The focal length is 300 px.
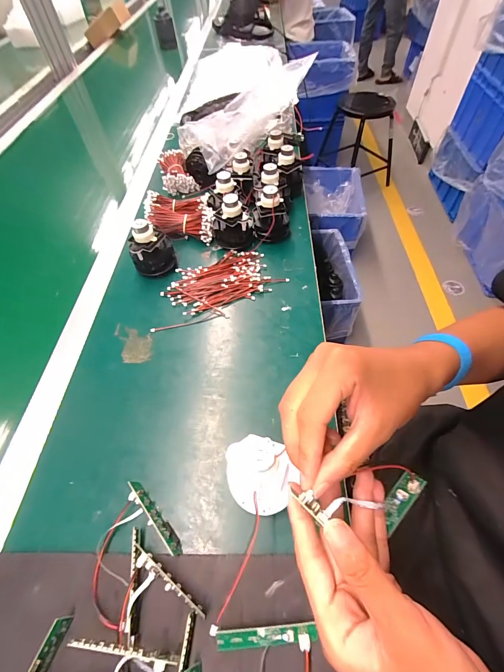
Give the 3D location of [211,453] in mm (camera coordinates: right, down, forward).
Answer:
(-46, 133, 342)

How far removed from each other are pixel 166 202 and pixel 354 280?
72.9cm

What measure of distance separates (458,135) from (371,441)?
83.08 inches

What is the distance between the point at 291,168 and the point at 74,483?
1.981 feet

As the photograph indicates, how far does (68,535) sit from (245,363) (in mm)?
259

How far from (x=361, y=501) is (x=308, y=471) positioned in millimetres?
50

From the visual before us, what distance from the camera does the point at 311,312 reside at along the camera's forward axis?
0.45 metres

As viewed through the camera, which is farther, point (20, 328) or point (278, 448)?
point (20, 328)

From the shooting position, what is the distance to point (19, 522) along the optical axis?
12.16 inches

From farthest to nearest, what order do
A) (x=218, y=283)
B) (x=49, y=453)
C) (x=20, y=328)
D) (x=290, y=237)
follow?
(x=20, y=328), (x=290, y=237), (x=218, y=283), (x=49, y=453)

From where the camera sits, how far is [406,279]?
1.59 meters

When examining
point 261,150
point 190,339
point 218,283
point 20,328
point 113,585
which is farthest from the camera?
point 20,328

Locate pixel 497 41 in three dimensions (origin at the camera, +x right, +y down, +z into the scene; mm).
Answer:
(1048, -1256, 1296)

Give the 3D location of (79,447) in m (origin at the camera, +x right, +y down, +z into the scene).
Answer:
(-0.198, 0.129, 0.350)

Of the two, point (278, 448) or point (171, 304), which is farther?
point (171, 304)

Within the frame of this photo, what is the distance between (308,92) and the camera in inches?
69.63

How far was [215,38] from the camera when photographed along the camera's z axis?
152.6 centimetres

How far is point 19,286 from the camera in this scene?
1585 mm

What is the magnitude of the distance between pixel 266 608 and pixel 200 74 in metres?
1.26

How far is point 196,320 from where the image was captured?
0.46m

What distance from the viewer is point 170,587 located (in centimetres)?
25.8

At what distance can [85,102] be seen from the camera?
124.5cm
